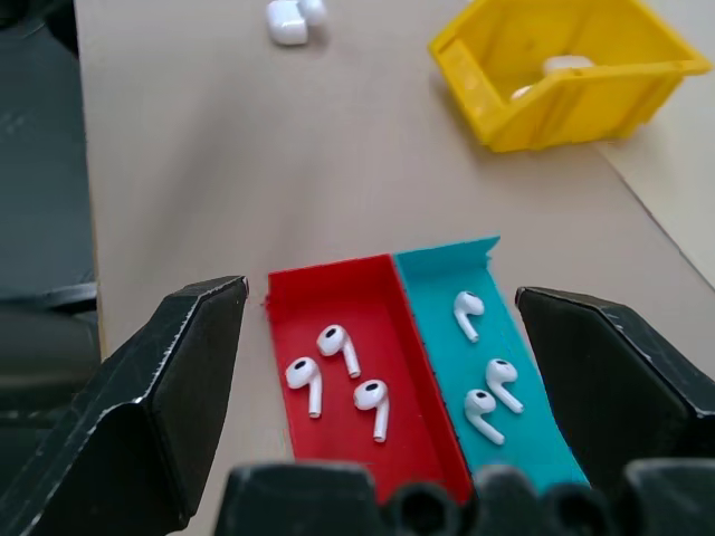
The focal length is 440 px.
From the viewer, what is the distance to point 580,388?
7.8cm

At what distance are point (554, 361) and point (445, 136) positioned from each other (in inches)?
11.63

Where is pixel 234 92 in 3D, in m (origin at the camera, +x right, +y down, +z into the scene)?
(-0.097, -0.143, 0.359)

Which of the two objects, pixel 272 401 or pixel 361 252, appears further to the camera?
pixel 361 252

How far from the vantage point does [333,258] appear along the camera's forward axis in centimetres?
28.0

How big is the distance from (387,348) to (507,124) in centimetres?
19.1

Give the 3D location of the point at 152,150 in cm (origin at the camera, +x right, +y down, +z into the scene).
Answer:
(-14.4, -8.4, 31.5)

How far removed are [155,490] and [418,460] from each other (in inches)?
7.07

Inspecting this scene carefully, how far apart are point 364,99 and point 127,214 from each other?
207mm

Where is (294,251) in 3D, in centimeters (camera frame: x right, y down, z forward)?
(-3.7, -1.0, 28.0)

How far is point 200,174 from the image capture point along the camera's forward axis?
307mm

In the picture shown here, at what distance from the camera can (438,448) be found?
0.708 feet

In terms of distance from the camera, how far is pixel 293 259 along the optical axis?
276 mm

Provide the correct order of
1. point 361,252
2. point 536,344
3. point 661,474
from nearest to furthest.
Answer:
point 661,474, point 536,344, point 361,252

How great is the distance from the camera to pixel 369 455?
0.217 meters

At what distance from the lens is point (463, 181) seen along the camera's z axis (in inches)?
12.92

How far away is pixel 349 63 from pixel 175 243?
233 millimetres

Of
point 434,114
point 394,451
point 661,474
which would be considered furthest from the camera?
point 434,114

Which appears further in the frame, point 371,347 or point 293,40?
point 293,40

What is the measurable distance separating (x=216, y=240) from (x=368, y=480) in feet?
0.818

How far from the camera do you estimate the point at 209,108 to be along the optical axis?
34.5 centimetres

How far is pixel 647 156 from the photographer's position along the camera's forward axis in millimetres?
367
